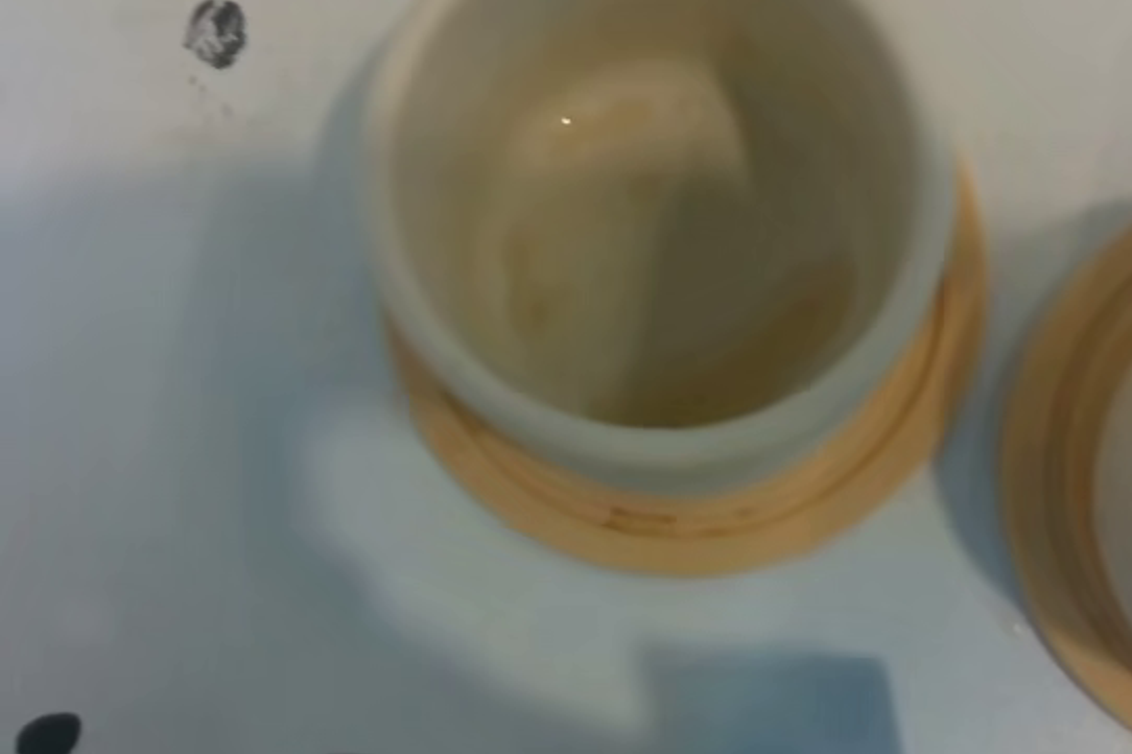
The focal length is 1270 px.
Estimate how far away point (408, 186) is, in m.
0.12
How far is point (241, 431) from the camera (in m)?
0.16
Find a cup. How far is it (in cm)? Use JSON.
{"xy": [661, 209], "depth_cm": 15.1}
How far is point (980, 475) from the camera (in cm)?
15.3
